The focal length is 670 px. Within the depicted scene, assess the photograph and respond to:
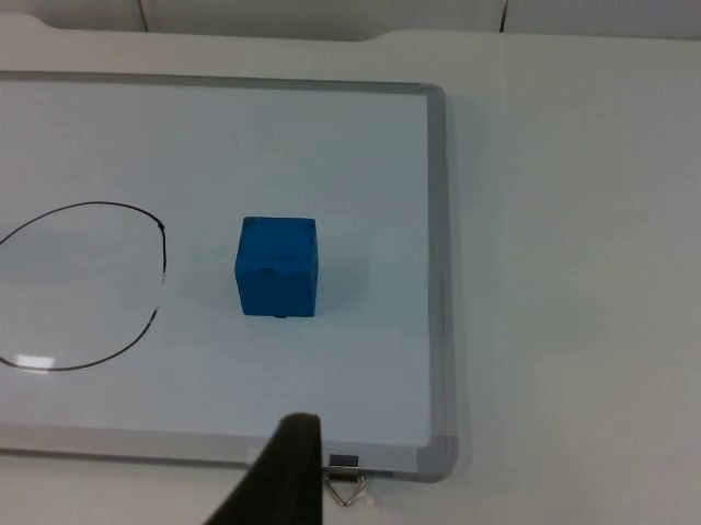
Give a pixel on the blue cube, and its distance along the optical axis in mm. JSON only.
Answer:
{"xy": [278, 267], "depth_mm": 422}

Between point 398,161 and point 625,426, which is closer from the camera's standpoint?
point 625,426

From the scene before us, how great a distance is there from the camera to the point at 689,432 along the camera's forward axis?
0.41 m

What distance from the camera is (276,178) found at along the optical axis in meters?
0.56

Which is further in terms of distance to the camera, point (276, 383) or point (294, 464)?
point (276, 383)

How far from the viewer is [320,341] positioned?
0.45m

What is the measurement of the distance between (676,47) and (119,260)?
1.892 feet

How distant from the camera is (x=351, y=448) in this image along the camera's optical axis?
15.66 inches

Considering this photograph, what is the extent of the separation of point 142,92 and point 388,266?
1.040 ft

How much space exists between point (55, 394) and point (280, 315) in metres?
0.15

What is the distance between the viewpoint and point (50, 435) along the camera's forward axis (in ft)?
1.35

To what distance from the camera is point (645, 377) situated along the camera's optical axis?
43.4cm

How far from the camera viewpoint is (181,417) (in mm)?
416

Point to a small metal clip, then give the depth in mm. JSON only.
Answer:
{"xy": [345, 483], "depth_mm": 391}

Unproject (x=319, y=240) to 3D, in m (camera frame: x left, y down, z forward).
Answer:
(0.023, -0.032, 0.511)

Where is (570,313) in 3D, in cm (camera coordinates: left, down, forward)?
(-15.4, 2.2, 46.9)

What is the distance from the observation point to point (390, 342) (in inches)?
17.66

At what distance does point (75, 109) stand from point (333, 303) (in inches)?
13.23
